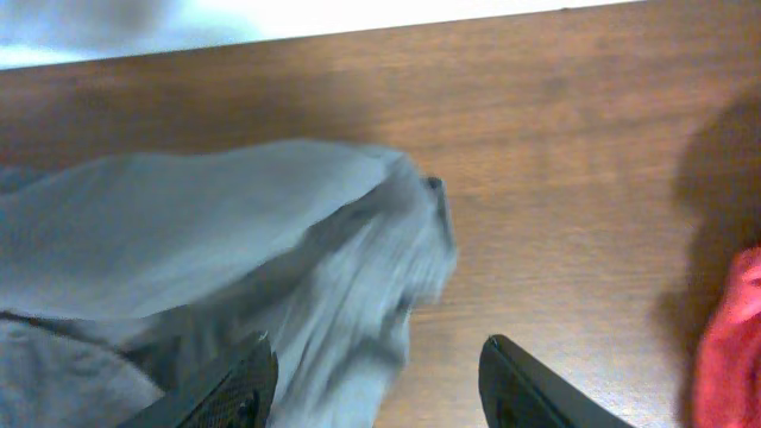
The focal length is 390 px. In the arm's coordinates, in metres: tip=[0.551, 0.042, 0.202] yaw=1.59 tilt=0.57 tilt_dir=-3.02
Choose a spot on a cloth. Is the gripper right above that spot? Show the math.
Cloth: at (728, 386)
Going straight down, the gripper lands at: (396, 294)
Error right in the image ≈ 0.220 m
Error up in the image ≈ -0.058 m
Image right, in the arm's axes = (cos(yaw), sin(yaw)) = (cos(1.59), sin(1.59)) = (-0.019, 1.000)
Image up, in the arm's axes = (-sin(yaw), cos(yaw)) = (-1.000, -0.019)
Move = error right × image right + error up × image up = 0.220 × (-0.019, 1.000) + (-0.058) × (-1.000, -0.019) = (0.054, 0.221) m
Goal = tip + move = (0.551, 0.042) + (0.054, 0.221) = (0.605, 0.263) m
Distance to move = √(0.054² + 0.221²) = 0.228 m
Lined up (within 0.02 m)? 0.228 ≥ 0.02, so no
